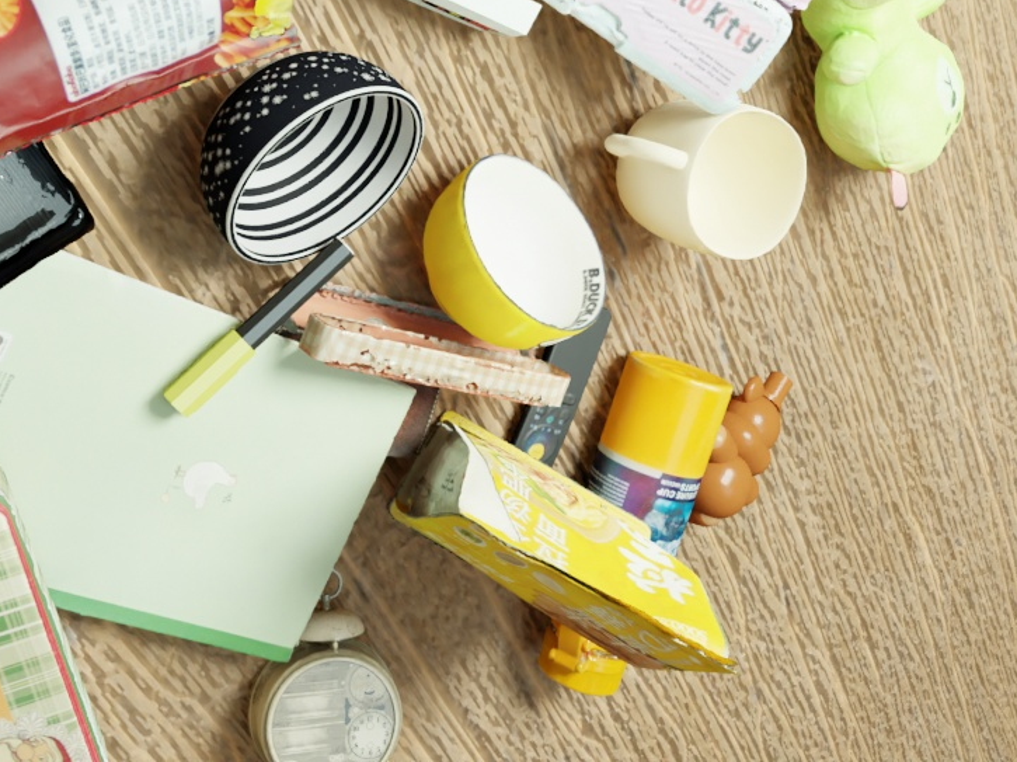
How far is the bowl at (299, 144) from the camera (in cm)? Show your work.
Endpoints: (200, 156), (417, 154)
Real size ≈ 11.3 cm
Size in the image = √((417 - 200)² + (156 - 154)²) = 217 px
Focal length ≈ 1290 px
Distance = focal length · real size / size in the image = 1290 · 11.3 / 217 = 67.2 cm
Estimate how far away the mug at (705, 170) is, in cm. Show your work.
Endpoints: (615, 179), (807, 179)
Real size ≈ 12.3 cm
Size in the image = 807 - 615 = 192 px
Distance = focal length · real size / size in the image = 1290 · 12.3 / 192 = 82.6 cm
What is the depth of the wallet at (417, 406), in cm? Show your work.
Endpoints: (279, 332), (435, 407)
Real size ≈ 10.3 cm
Size in the image = √((435 - 279)² + (407 - 332)²) = 173 px
Distance = focal length · real size / size in the image = 1290 · 10.3 / 173 = 76.8 cm
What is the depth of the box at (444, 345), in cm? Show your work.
Endpoints: (292, 316), (569, 381)
Real size ≈ 16.8 cm
Size in the image = √((569 - 292)² + (381 - 316)²) = 285 px
Distance = focal length · real size / size in the image = 1290 · 16.8 / 285 = 76.0 cm
